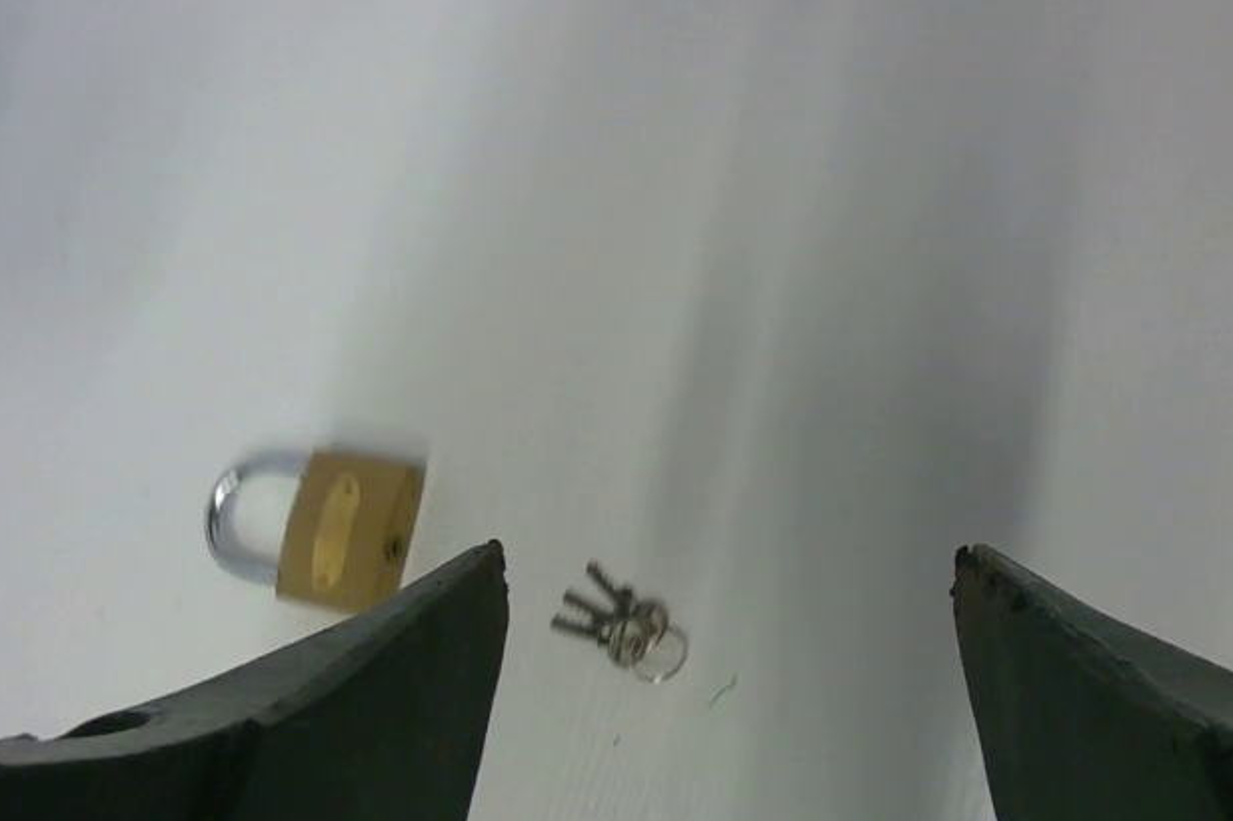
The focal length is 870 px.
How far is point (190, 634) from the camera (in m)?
0.39
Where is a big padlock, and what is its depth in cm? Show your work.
Position in the image: (338, 566)
Opposite edges: (293, 597), (325, 451)
Size in the image = √((325 − 293)² + (597 − 451)²) = 149 px
Real size ≈ 6.4 cm
Depth = focal length × real size / size in the image = 870 × 6.4 / 149 = 37.4 cm
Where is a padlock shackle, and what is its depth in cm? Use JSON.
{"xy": [238, 560], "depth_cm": 39.1}
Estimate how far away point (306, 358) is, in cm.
40.5
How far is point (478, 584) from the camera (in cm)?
13.2
